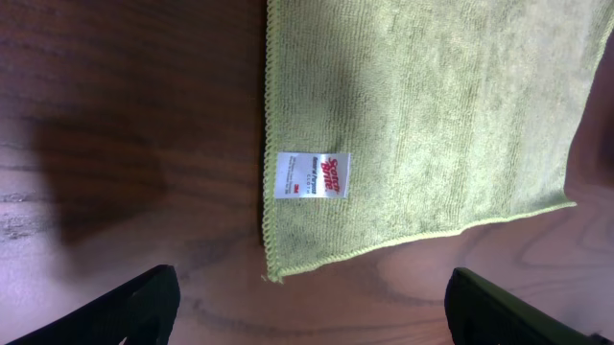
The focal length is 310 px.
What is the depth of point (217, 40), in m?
0.12
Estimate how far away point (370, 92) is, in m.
0.16
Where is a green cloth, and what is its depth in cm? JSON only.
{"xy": [436, 86], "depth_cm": 17.9}
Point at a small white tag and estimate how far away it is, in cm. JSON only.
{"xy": [312, 172], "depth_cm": 14.4}
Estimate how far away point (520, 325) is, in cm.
6.3
